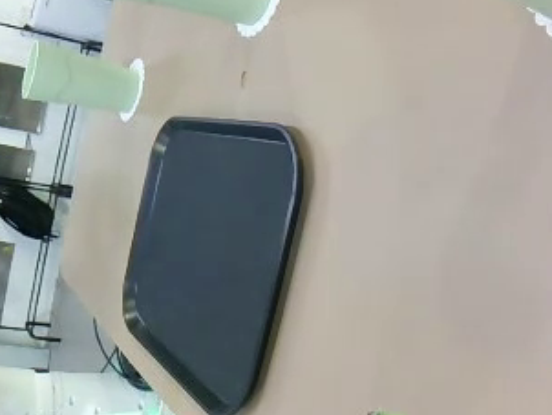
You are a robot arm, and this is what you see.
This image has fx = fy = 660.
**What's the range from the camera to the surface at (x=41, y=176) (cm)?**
about 420.3 centimeters

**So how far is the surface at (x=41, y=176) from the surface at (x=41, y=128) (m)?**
about 0.320 meters

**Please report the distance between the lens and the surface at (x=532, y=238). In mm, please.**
about 340 millimeters

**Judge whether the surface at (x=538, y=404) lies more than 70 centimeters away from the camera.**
no

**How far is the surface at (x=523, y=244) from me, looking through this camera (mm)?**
about 344 millimeters

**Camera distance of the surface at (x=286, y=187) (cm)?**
about 55.4 centimeters

